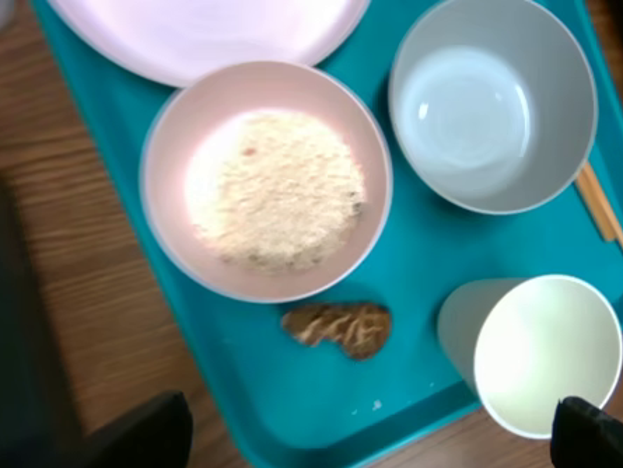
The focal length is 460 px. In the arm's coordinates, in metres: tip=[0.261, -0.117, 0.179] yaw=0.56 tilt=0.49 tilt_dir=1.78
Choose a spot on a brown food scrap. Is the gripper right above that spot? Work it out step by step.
Brown food scrap: at (352, 324)
Spot straight below the gripper: (320, 315)
Gap right in the image ≈ 0.018 m
Gap up in the image ≈ -0.005 m
Image right, in the arm's axes = (cos(yaw), sin(yaw)) = (cos(0.56), sin(0.56)) = (0.847, 0.531)
Image up, in the arm's axes = (-sin(yaw), cos(yaw)) = (-0.531, 0.847)
Move = gap right × image right + gap up × image up = 0.018 × (0.847, 0.531) + (-0.005) × (-0.531, 0.847) = (0.018, 0.005) m
Goal = tip + move = (0.261, -0.117) + (0.018, 0.005) = (0.279, -0.112) m
Length of the move = √(0.018² + 0.005²) = 0.019 m
Lined up (within 0.02 m)? 0.019 < 0.02, so yes
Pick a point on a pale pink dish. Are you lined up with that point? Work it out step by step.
Pale pink dish: at (247, 88)
Spot straight below the gripper: (320, 315)
Gap right in the image ≈ -0.039 m
Gap up in the image ≈ 0.120 m
Image right, in the arm's axes = (cos(yaw), sin(yaw)) = (cos(0.56), sin(0.56)) = (0.847, 0.531)
Image up, in the arm's axes = (-sin(yaw), cos(yaw)) = (-0.531, 0.847)
Move = gap right × image right + gap up × image up = -0.039 × (0.847, 0.531) + 0.120 × (-0.531, 0.847) = (-0.097, 0.081) m
Goal = tip + move = (0.261, -0.117) + (-0.097, 0.081) = (0.164, -0.036) m
Length of the move = √((-0.097)² + 0.081²) = 0.126 m
Lined up (within 0.02 m)? 0.126 ≥ 0.02, so no
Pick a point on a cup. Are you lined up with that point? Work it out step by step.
Cup: at (529, 331)
Spot straight below the gripper: (320, 315)
Gap right in the image ≈ 0.113 m
Gap up in the image ≈ -0.008 m
Image right, in the arm's axes = (cos(yaw), sin(yaw)) = (cos(0.56), sin(0.56)) = (0.847, 0.531)
Image up, in the arm's axes = (-sin(yaw), cos(yaw)) = (-0.531, 0.847)
Move = gap right × image right + gap up × image up = 0.113 × (0.847, 0.531) + (-0.008) × (-0.531, 0.847) = (0.100, 0.053) m
Goal = tip + move = (0.261, -0.117) + (0.100, 0.053) = (0.361, -0.064) m
Length of the move = √(0.100² + 0.053²) = 0.113 m
Lined up (within 0.02 m)? 0.113 ≥ 0.02, so no
